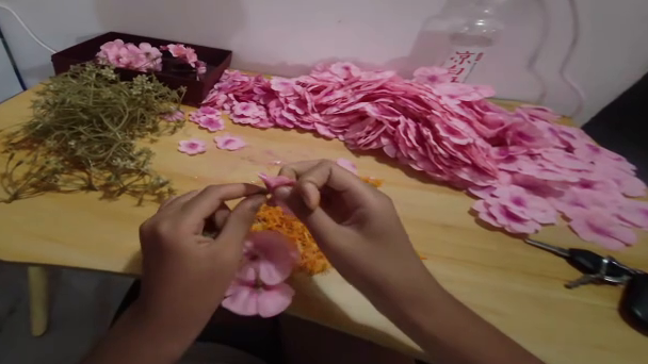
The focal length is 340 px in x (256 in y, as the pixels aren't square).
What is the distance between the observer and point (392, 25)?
20.43 inches

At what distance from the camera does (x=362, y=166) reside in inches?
18.15

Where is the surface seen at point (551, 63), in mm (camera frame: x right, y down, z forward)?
(336, -241, 578)

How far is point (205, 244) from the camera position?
0.215 m

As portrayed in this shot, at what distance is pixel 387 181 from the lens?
0.449 m

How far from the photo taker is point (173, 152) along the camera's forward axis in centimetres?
39.4

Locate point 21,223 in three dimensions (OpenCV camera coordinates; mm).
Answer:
(-282, 61, 282)

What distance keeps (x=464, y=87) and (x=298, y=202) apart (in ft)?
1.265

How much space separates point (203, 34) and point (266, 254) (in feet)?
1.686

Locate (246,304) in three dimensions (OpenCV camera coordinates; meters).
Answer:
(-0.053, 0.102, 0.246)

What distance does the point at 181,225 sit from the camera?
0.671 ft

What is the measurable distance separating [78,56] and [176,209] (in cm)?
45.5

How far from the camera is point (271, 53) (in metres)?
0.563

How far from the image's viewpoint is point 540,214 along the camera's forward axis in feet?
1.467

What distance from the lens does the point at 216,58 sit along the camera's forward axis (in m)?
0.534
